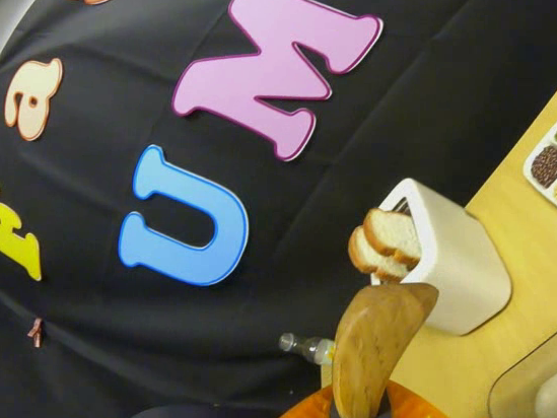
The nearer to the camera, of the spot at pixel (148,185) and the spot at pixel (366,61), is the spot at pixel (366,61).
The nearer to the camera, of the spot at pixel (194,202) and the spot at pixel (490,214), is the spot at pixel (490,214).
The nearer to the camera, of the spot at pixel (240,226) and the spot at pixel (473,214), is the spot at pixel (473,214).
